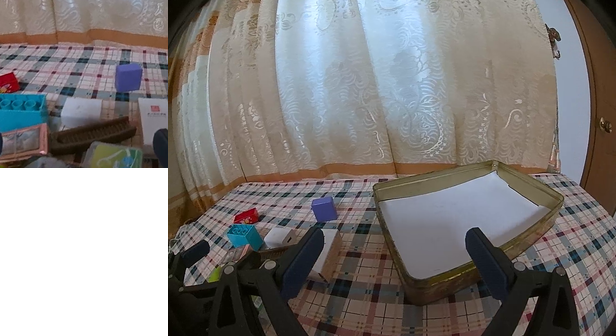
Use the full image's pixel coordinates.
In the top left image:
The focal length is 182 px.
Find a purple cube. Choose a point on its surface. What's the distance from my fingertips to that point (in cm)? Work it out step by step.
Where the fingertips would meet: at (77, 125), depth ≈ 13.1 cm
Purple cube: at (128, 77), depth ≈ 26.7 cm
Ahead = object depth - fingertip depth = 26.7 - 13.1 = 13.6 cm
Right of the fingertips ≈ 7.8 cm
Down from the fingertips ≈ -3.6 cm
Total distance = √(ahead² + right² + down²) = √(13.6² + 7.8² + (-3.6)²) = 16.1 cm
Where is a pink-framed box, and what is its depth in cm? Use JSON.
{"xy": [26, 143], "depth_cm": 16.6}
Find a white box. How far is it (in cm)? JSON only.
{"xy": [81, 112], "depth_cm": 21.4}
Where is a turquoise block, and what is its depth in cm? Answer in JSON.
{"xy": [20, 112], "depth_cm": 18.8}
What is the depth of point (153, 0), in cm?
34.3
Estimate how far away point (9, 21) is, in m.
0.451
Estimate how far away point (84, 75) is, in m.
0.325
